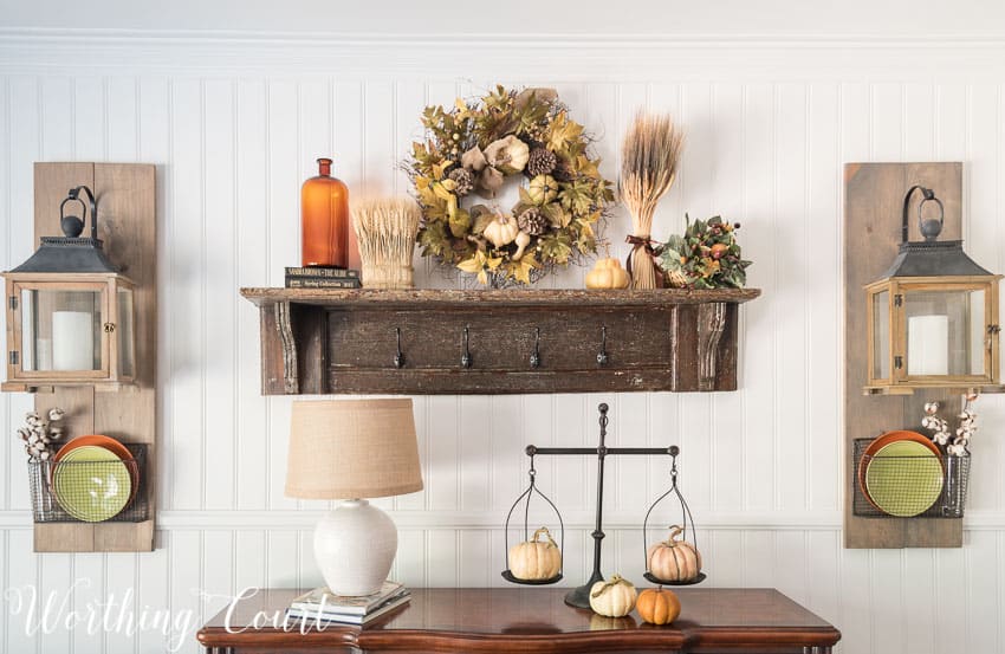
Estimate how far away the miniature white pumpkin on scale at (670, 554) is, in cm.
216.4
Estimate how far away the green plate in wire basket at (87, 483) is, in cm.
237.5
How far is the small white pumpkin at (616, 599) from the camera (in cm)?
207.8
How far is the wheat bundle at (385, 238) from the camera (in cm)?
228.1
